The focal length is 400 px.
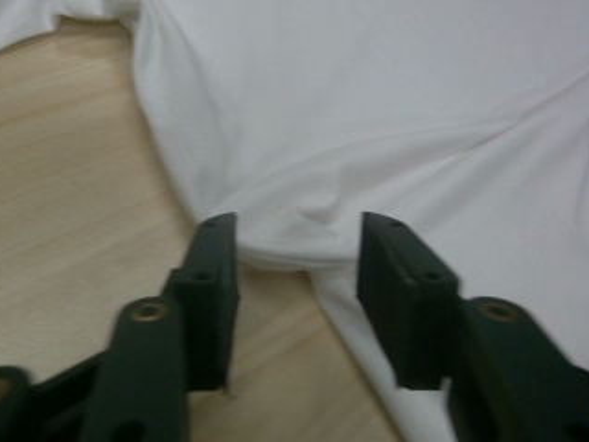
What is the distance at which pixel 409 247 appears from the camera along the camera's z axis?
0.280 feet

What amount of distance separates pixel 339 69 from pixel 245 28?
0.155ft

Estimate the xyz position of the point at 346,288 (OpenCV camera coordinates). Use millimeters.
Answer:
(15, 20, 118)

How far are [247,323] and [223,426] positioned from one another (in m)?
0.029

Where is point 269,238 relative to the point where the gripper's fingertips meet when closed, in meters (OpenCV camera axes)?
(-0.007, -0.002, 0.005)

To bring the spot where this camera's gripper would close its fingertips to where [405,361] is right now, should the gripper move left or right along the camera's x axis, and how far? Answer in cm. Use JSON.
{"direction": "right", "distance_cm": 2.1}

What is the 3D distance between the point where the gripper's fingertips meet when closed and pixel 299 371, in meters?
0.038

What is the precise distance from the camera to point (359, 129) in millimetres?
175

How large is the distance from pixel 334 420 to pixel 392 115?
0.131 meters

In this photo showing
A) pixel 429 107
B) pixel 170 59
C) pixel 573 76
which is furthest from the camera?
pixel 573 76

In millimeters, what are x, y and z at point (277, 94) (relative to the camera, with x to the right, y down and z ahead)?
(-8, -54, 171)

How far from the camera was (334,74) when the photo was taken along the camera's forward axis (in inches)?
7.36

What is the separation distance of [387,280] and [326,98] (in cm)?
11.6

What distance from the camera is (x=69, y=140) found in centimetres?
13.0

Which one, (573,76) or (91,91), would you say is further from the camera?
(573,76)

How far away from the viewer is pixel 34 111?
13.0cm

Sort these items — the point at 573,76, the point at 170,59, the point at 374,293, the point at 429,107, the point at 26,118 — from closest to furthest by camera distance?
1. the point at 374,293
2. the point at 26,118
3. the point at 170,59
4. the point at 429,107
5. the point at 573,76

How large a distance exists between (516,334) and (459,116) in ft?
0.513

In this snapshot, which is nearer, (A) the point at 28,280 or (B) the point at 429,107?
(A) the point at 28,280

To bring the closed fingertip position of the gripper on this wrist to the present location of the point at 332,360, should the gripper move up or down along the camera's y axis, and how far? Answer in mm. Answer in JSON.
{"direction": "down", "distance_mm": 36}

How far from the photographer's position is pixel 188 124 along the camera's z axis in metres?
0.144

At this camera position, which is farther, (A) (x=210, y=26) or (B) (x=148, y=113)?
(A) (x=210, y=26)

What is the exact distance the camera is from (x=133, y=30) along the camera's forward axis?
0.158 m

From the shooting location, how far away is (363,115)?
18.0cm

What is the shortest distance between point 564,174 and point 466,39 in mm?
91

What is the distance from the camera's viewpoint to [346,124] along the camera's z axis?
0.573ft

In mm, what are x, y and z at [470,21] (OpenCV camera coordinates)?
(103, -118, 245)
